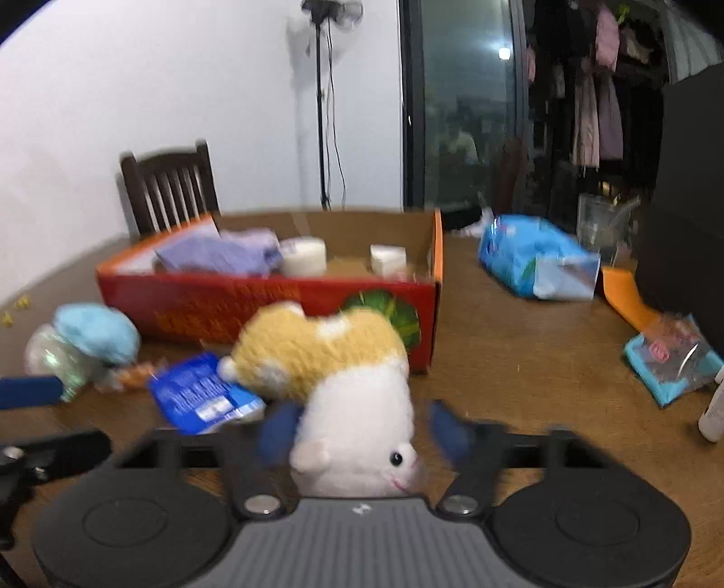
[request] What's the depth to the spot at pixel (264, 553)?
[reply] 4.1 cm
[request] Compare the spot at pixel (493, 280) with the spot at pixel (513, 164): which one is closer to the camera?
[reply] the spot at pixel (493, 280)
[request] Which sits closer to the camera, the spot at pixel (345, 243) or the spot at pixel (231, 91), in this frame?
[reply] the spot at pixel (345, 243)
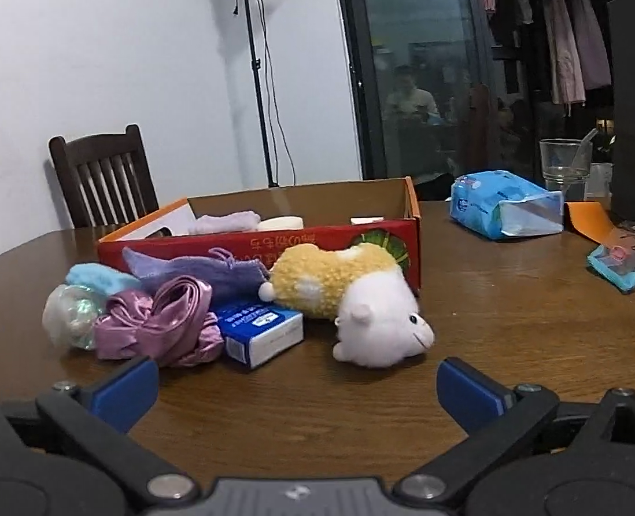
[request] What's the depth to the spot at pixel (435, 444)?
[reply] 20.0 cm
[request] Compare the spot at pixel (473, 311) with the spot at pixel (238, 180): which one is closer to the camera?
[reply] the spot at pixel (473, 311)
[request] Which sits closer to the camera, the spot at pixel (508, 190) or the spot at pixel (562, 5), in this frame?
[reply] the spot at pixel (508, 190)
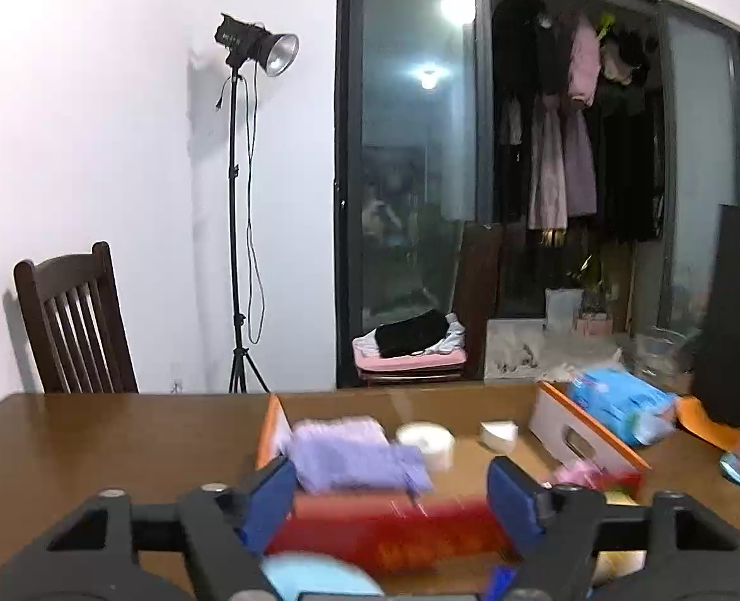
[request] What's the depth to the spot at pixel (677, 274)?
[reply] 209.8 cm
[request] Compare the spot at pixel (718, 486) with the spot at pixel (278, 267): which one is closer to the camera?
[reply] the spot at pixel (718, 486)
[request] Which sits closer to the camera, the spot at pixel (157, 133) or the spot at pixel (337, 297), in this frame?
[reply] the spot at pixel (157, 133)
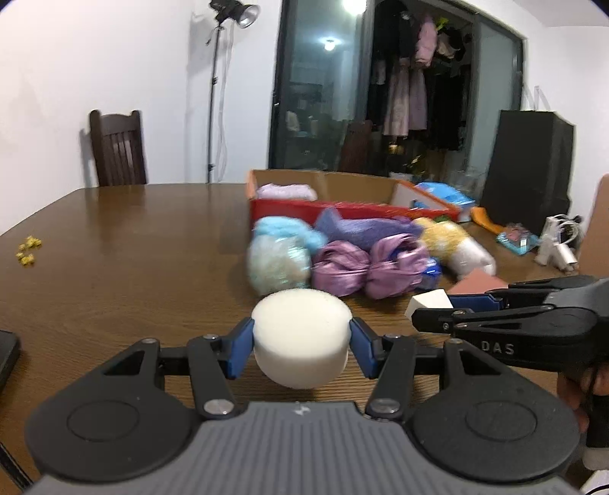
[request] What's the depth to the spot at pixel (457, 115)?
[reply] 286.4 cm
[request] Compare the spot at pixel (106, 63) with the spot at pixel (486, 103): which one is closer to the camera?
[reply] the spot at pixel (106, 63)
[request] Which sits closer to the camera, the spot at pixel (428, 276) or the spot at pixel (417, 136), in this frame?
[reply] the spot at pixel (428, 276)
